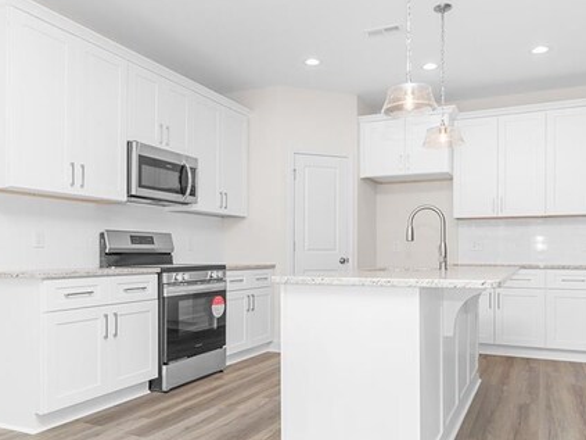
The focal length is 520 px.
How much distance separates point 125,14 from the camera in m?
3.70

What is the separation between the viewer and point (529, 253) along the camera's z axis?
5.33 meters

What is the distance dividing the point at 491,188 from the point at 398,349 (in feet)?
11.7

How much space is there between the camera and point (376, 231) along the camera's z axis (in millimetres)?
6093

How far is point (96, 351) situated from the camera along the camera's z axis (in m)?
3.22

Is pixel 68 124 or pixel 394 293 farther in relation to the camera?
pixel 68 124

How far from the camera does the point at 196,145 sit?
4625 mm

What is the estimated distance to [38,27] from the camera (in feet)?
10.4

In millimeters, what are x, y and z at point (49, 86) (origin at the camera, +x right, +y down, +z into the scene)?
(-1494, -818, 3267)

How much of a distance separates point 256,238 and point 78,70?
2.46 metres

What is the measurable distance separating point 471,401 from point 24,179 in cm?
313

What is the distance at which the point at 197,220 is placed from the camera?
514 centimetres

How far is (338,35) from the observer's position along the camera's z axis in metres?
4.03

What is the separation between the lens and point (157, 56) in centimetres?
452

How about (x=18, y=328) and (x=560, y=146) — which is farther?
(x=560, y=146)

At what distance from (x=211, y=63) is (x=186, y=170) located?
3.39ft

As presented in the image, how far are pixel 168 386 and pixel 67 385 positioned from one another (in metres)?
0.82

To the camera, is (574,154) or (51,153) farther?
(574,154)

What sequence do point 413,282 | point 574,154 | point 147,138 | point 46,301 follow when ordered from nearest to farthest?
1. point 413,282
2. point 46,301
3. point 147,138
4. point 574,154

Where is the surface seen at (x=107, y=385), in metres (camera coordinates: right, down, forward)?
(-1.14, 1.01, 3.28)

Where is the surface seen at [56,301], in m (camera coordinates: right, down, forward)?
(-1.31, 0.45, 2.96)

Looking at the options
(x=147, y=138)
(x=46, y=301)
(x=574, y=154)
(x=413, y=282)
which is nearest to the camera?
(x=413, y=282)

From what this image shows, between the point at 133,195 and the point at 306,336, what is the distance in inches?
81.5
